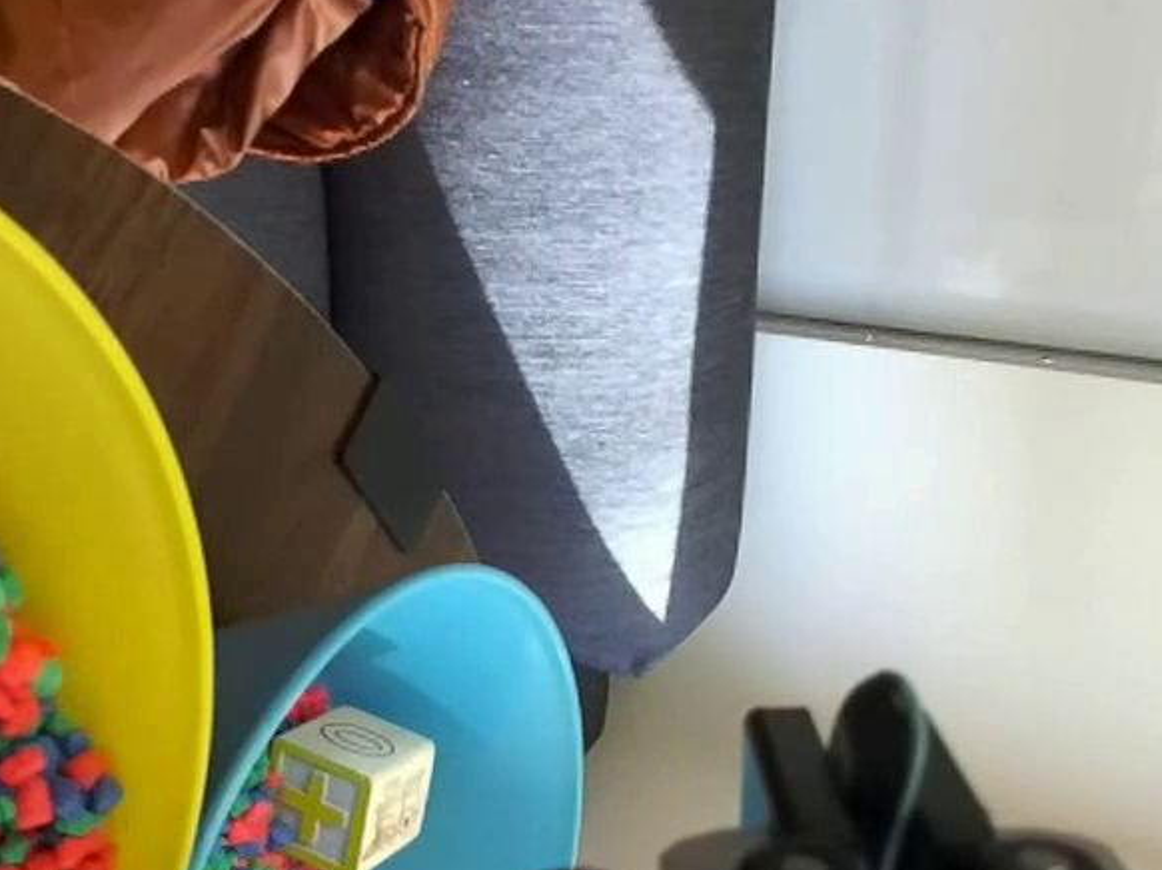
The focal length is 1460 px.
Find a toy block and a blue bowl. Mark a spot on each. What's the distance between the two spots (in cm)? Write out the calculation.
Toy block: pixel (366, 791), depth ≈ 35.6 cm
Blue bowl: pixel (494, 695), depth ≈ 35.4 cm
Gap across the image ≈ 3.9 cm
Depth gap = 35.6 - 35.4 = 0.2 cm
Total distance = √(gap across the image² + depth gap²) = √(3.9² + 0.2²) = 3.9 cm
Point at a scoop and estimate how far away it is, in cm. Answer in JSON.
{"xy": [883, 755], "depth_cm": 15.7}
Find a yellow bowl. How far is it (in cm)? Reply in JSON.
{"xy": [64, 414], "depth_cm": 22.1}
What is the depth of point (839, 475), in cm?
205.0
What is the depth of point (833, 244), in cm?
189.6
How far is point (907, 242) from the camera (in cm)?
184.8
